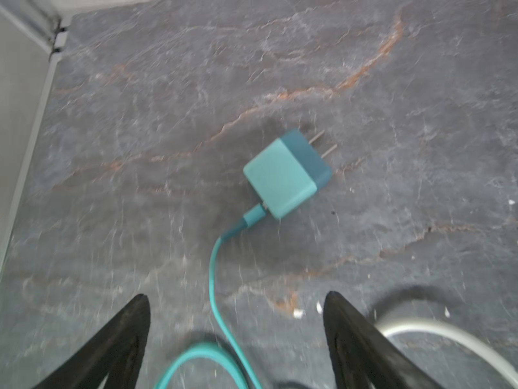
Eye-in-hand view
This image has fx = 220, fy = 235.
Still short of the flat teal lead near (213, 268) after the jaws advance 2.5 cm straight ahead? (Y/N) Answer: Y
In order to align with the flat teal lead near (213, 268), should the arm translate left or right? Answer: left
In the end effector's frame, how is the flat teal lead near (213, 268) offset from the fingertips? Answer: left: 1.7 cm, down: 3.8 cm, forward: 5.7 cm
